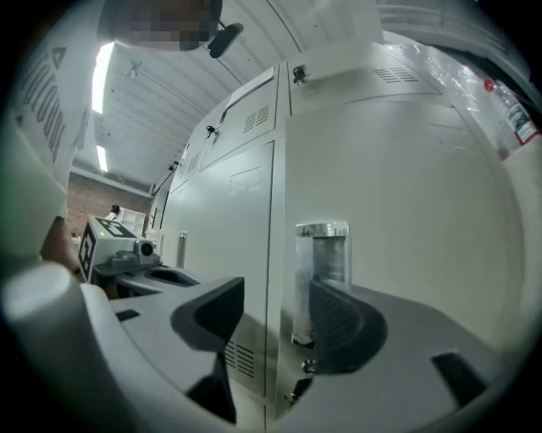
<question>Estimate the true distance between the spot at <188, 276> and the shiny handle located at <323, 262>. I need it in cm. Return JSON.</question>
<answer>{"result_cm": 14.6}</answer>
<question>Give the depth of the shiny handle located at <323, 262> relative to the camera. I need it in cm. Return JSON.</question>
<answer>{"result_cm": 11.6}</answer>
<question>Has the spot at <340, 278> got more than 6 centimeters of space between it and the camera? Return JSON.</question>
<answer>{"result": true}</answer>
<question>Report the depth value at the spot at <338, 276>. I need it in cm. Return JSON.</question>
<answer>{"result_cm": 10.7}</answer>
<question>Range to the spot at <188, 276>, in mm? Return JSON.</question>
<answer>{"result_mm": 120}</answer>
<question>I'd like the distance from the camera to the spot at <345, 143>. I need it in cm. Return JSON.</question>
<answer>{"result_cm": 12.6}</answer>
